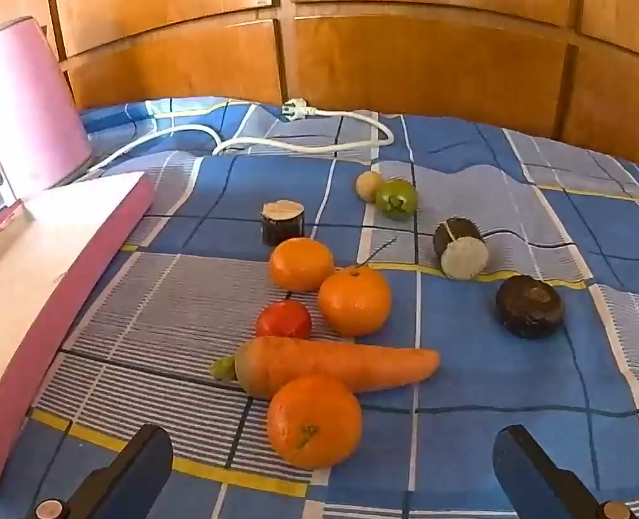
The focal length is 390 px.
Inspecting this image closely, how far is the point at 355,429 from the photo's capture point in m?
0.139

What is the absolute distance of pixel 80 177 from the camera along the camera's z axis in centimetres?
42.9

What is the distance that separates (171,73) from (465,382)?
0.555m

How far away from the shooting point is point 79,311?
230 mm

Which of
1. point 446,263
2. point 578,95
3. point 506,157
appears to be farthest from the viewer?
point 578,95

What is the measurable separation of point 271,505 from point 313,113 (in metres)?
0.466

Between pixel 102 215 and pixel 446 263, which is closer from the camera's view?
pixel 446 263

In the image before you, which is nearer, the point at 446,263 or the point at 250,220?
the point at 446,263

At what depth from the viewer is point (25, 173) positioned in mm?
366

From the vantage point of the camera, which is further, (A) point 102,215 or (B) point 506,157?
(B) point 506,157

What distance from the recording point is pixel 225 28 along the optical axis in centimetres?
46.2

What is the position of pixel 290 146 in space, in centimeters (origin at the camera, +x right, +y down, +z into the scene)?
(-2.8, -11.0, 36.7)

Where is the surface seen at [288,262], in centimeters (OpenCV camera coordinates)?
(-1.8, 0.2, 22.9)

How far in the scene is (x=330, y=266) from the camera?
0.234 meters

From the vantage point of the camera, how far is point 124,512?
0.220 feet

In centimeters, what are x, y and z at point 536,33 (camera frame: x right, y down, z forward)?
(27.7, -31.0, 39.4)

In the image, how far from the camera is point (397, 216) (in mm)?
301

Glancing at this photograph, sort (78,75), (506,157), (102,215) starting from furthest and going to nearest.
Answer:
(78,75) → (506,157) → (102,215)

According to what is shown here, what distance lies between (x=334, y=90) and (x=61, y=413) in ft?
1.584

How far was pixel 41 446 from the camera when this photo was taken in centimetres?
15.1

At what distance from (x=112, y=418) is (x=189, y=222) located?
18.3 centimetres

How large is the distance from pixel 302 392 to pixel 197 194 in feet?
0.846

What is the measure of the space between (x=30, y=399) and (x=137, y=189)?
199 millimetres
